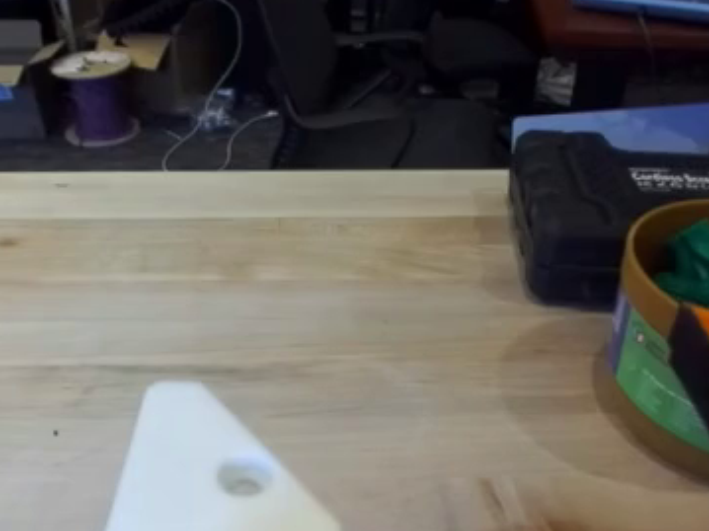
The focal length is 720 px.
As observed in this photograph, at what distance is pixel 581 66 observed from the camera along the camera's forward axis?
148.2 cm

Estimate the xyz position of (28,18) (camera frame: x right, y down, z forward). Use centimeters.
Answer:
(-127.1, -95.9, 282.8)

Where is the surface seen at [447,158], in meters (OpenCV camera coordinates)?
(0.192, -0.219, 1.507)

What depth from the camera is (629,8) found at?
144.8 centimetres

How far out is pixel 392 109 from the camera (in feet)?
4.825

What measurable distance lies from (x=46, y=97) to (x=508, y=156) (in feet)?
6.837

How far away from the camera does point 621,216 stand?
0.471 meters

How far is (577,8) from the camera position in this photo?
1.518 metres

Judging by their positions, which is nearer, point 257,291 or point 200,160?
point 257,291

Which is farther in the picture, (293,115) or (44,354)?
(293,115)

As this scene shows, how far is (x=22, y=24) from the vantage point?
2.828 m

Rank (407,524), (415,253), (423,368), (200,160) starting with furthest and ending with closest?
(200,160) → (415,253) → (423,368) → (407,524)

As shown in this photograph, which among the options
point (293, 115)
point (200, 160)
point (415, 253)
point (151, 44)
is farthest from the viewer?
point (151, 44)

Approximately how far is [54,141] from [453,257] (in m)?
2.722

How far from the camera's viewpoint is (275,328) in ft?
1.536

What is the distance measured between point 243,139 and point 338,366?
101.82 inches

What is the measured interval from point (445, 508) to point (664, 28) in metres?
1.306

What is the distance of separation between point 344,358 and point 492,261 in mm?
157

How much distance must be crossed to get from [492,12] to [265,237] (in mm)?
2097

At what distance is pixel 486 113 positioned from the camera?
171.1cm

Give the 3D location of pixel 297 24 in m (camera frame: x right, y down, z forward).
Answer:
(-0.126, -0.524, 1.599)

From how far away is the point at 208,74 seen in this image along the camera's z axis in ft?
10.532

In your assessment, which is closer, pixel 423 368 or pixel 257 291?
pixel 423 368
